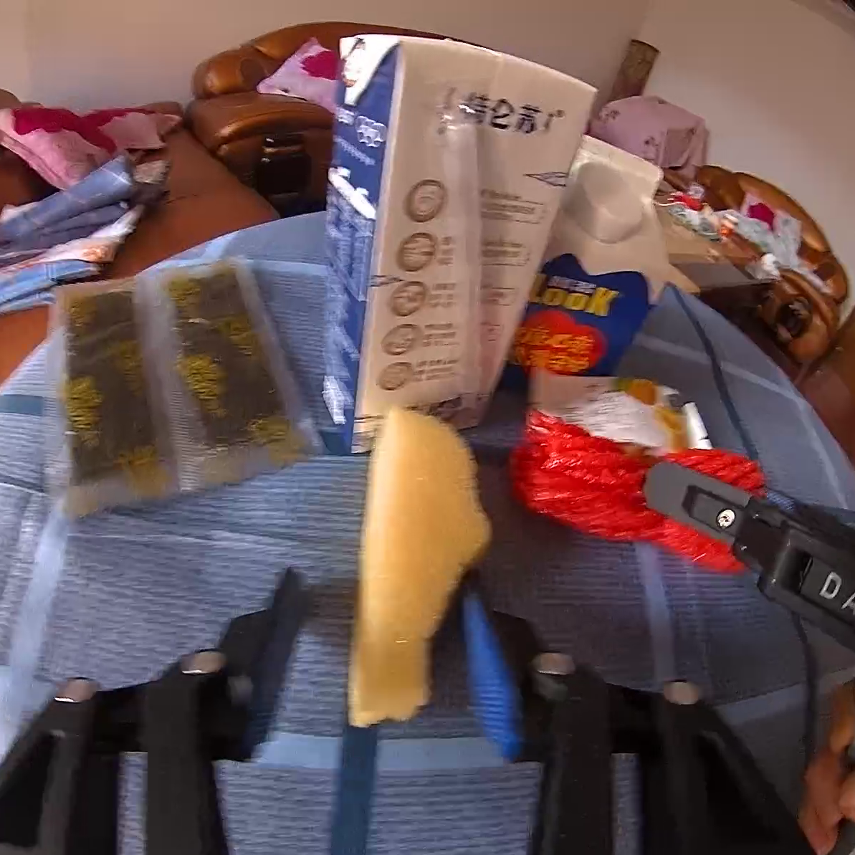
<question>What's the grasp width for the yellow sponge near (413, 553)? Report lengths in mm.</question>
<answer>about 26 mm</answer>
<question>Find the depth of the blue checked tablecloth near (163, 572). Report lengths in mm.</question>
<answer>about 120 mm</answer>
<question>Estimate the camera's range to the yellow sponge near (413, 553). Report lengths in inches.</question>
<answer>about 4.2 in</answer>
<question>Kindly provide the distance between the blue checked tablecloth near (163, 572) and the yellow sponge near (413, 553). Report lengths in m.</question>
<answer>about 0.075 m</answer>
